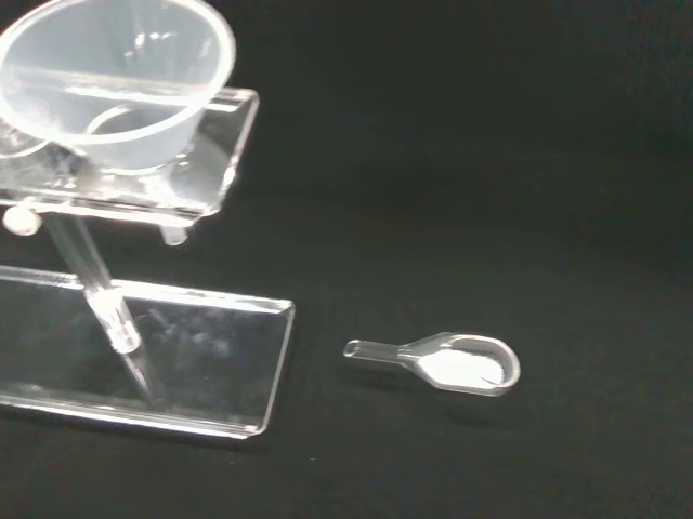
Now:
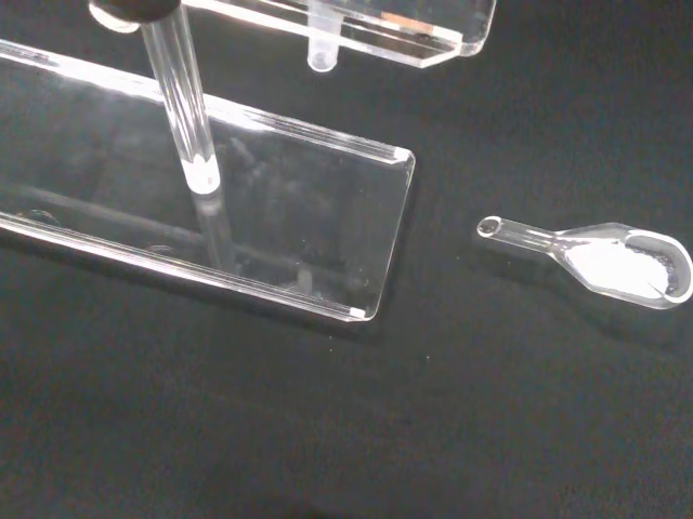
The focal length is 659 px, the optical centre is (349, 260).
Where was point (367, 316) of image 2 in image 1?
[258, 430]
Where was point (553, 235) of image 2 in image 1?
[402, 348]
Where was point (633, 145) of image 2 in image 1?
[468, 274]
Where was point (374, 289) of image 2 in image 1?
[263, 409]
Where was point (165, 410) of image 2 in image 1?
out of view
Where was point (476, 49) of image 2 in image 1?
[223, 213]
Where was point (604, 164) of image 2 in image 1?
[446, 291]
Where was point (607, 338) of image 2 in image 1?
[457, 425]
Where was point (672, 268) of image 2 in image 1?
[501, 363]
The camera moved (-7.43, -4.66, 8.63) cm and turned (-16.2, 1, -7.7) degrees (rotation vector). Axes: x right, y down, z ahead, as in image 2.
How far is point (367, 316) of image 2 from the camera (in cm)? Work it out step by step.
In image 1: (258, 430)
Lens distortion: small
With the camera's turn undone = (258, 430) rotated by (16.2, -1, 7.7) degrees = (240, 227)
Disparity in x = 240 − 367 = -127 px
Pixels from centre = 240 − 349 = -109 px
Depth = (focal length × move right − pixels from centre × move ahead) ÷ disparity = (659 × (-7.43) − (-109) × 8.63) ÷ (-127) = (-4896.37 − (-940.67)) ÷ (-127) = -3955.7 ÷ (-127) = 31.1 cm
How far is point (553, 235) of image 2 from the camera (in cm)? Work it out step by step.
In image 1: (402, 348)
Lens distortion: small
With the camera's turn undone = (402, 348) rotated by (16.2, -1, 7.7) degrees = (391, 167)
Disparity in x = 391 − 553 = -162 px
Pixels from centre = 391 − 349 = 42 px
Depth = (focal length × move right − pixels from centre × move ahead) ÷ disparity = (659 × (-7.43) − 42 × 8.63) ÷ (-162) = (-4896.37 − 362.46) ÷ (-162) = -5258.83 ÷ (-162) = 32.5 cm
